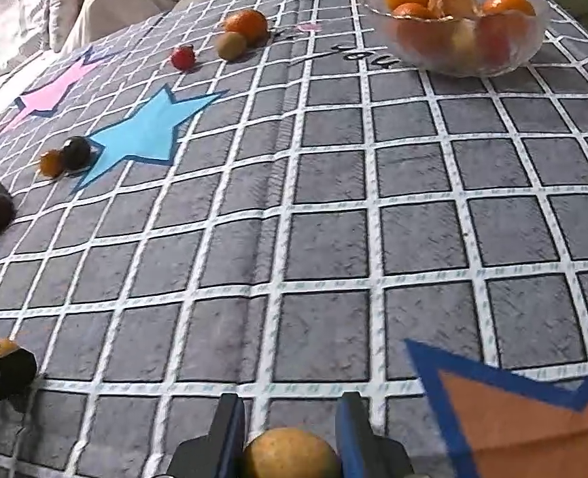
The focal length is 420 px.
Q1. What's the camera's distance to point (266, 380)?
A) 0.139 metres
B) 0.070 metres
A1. A

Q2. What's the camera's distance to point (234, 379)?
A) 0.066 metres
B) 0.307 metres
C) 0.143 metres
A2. C

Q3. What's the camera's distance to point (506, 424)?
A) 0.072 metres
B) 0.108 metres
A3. B

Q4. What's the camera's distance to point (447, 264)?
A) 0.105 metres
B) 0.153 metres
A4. B

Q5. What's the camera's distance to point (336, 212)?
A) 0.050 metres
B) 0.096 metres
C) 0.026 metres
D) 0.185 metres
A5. D

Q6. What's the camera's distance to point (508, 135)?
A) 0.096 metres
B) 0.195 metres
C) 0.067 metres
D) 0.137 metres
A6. B

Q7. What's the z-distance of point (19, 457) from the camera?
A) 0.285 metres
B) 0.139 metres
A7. B

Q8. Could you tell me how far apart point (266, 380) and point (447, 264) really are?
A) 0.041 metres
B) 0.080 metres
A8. B

